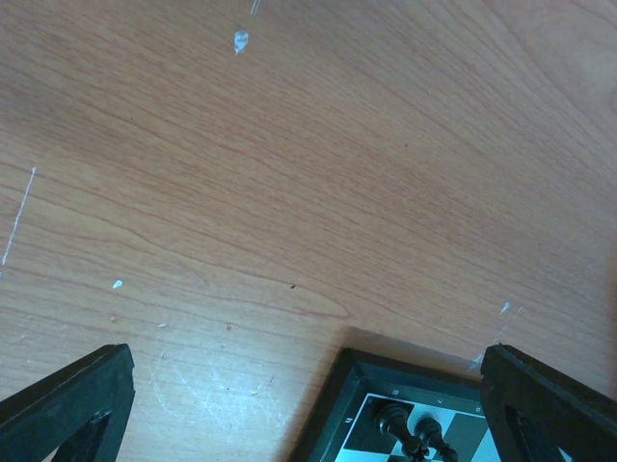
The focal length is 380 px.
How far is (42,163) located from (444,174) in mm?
173

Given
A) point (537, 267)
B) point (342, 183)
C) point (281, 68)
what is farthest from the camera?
point (537, 267)

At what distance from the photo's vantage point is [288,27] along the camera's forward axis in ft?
0.487

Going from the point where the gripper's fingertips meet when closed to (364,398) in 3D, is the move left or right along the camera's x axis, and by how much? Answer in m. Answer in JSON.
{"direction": "right", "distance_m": 0.029}

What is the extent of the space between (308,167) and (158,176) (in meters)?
0.062

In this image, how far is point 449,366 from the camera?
22.5 centimetres

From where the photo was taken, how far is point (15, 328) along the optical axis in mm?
143

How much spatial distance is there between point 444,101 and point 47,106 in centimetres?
16.5

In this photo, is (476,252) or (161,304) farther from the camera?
(476,252)

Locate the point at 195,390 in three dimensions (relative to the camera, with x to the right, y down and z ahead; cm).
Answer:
(-5.1, 7.3, 17.4)

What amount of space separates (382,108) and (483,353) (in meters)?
0.163

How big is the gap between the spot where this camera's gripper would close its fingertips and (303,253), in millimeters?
83

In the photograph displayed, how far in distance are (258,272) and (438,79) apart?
0.122 m

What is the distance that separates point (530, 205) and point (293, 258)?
14.3cm

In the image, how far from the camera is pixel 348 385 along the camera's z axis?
184 millimetres

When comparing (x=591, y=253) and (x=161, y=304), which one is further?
(x=591, y=253)

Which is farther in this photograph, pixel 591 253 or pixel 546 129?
pixel 591 253

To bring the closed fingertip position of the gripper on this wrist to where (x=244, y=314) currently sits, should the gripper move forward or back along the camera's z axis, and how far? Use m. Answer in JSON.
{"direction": "forward", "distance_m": 0.077}

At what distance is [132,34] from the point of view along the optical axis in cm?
13.2

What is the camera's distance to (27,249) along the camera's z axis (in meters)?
0.138

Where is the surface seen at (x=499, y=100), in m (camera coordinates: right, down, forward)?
(0.099, -0.067, 0.189)

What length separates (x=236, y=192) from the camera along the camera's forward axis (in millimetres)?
158

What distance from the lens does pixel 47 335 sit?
14.7 centimetres

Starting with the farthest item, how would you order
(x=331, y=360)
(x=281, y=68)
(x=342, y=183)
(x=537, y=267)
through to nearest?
(x=537, y=267)
(x=331, y=360)
(x=342, y=183)
(x=281, y=68)

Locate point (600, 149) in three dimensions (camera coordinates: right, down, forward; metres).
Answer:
(0.175, -0.049, 0.221)

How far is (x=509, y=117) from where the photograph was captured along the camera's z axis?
0.635 ft

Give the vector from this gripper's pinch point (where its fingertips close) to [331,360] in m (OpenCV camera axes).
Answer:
(0.013, 0.032, 0.100)
